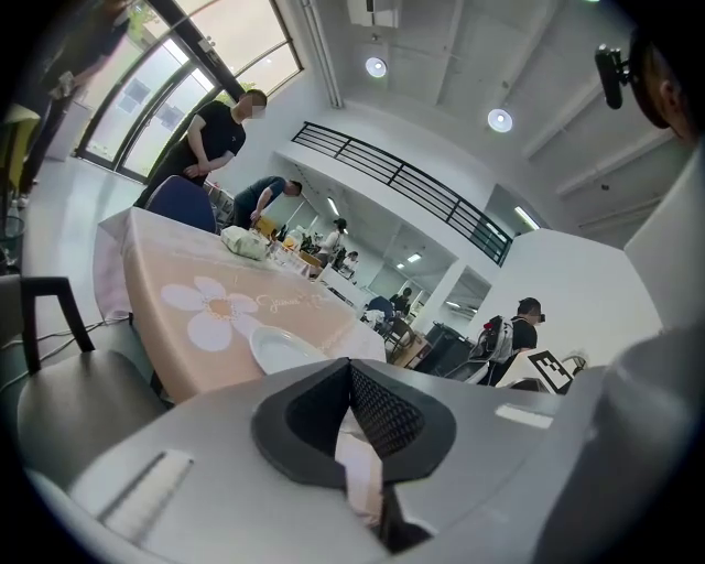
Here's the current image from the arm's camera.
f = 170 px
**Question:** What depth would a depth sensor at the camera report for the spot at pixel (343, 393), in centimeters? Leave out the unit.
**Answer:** 9.1

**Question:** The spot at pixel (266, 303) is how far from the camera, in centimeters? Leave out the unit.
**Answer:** 33.9

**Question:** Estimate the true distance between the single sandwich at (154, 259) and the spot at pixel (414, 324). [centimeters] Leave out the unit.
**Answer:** Not in view

